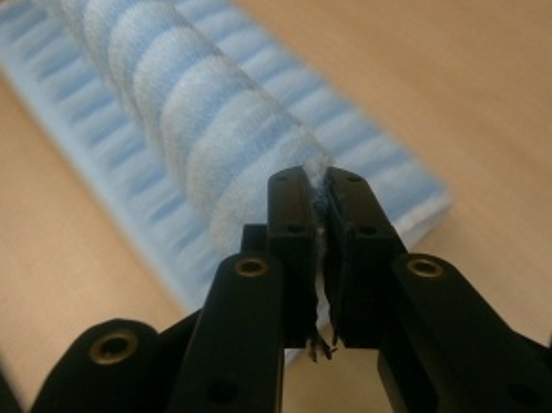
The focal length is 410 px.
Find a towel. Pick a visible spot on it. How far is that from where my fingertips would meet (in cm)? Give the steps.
Where the fingertips would meet: pixel (304, 217), depth ≈ 11.2 cm
Towel: pixel (183, 108), depth ≈ 14.8 cm
Ahead = object depth − fingertip depth = 14.8 − 11.2 = 3.6 cm
Right of the fingertips ≈ -4.1 cm
Down from the fingertips ≈ -3.6 cm
Straight-line distance = √(ahead² + right² + down²) = √(3.6² + (-4.1)² + (-3.6)²) = 6.5 cm
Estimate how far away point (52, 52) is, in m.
0.23
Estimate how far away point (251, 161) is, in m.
0.12
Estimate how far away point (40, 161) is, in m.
0.21
